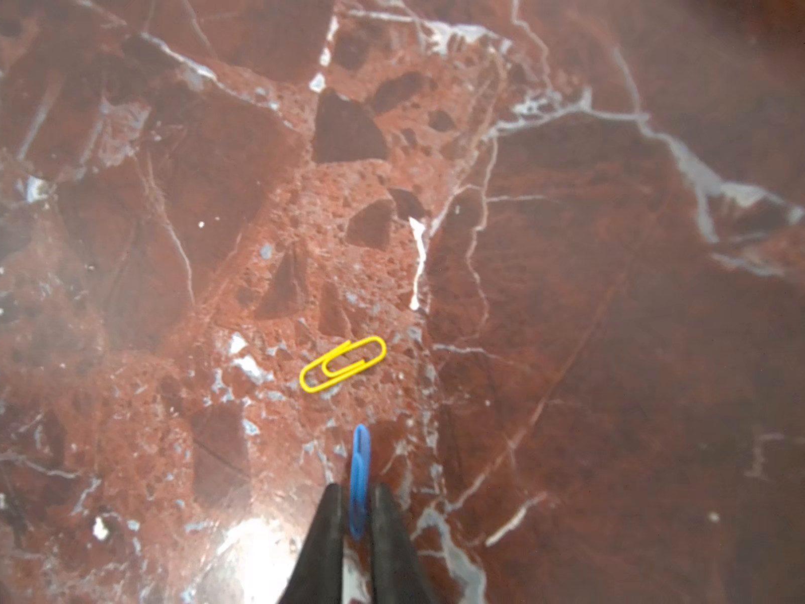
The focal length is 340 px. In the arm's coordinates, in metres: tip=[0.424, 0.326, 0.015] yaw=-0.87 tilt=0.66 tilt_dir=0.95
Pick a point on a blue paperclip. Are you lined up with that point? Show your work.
Blue paperclip: pixel (360, 465)
Where the gripper would land, going straight down: (358, 494)
Offset right in the picture ≈ 0.001 m
Offset up in the picture ≈ 0.007 m
Picture right, in the arm's axes = (cos(yaw), sin(yaw)) = (cos(-0.87), sin(-0.87)) = (0.645, -0.764)
Picture up, in the arm's axes = (-sin(yaw), cos(yaw)) = (0.764, 0.645)
Move = offset right · picture right + offset up · picture up = 0.001 · (0.645, -0.764) + 0.007 · (0.764, 0.645) = (0.006, 0.004) m
Goal = tip + move = (0.424, 0.326) + (0.006, 0.004) = (0.430, 0.330) m
Length of the move = √(0.006² + 0.004²) = 0.007 m
Lined up (within 0.02 m)? 0.007 < 0.02, so yes
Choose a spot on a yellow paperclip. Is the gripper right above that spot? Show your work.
Yellow paperclip: pixel (342, 364)
Where the gripper would land, going straight down: (358, 494)
Offset right in the picture ≈ -0.005 m
Offset up in the picture ≈ 0.034 m
Picture right, in the arm's axes = (cos(yaw), sin(yaw)) = (cos(-0.87), sin(-0.87)) = (0.645, -0.764)
Picture up, in the arm's axes = (-sin(yaw), cos(yaw)) = (0.764, 0.645)
Move = offset right · picture right + offset up · picture up = -0.005 · (0.645, -0.764) + 0.034 · (0.764, 0.645) = (0.023, 0.026) m
Goal = tip + move = (0.424, 0.326) + (0.023, 0.026) = (0.447, 0.352) m
Length of the move = √(0.023² + 0.026²) = 0.035 m
Lined up (within 0.02 m)? 0.035 ≥ 0.02, so no
